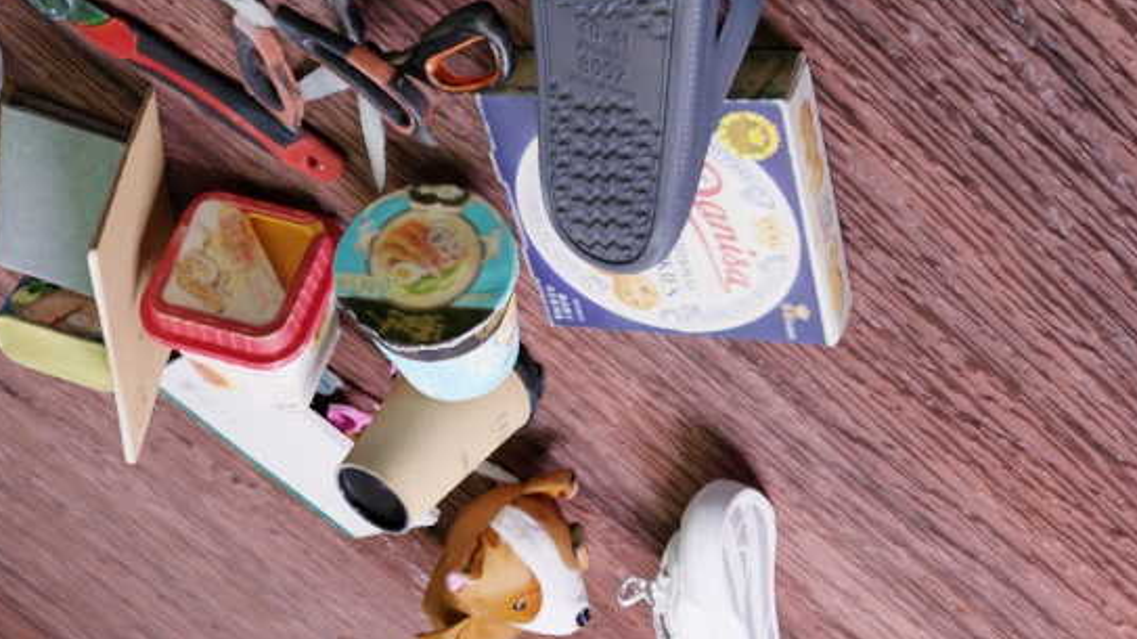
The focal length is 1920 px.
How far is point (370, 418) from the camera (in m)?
1.357
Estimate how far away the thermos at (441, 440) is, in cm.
125.3
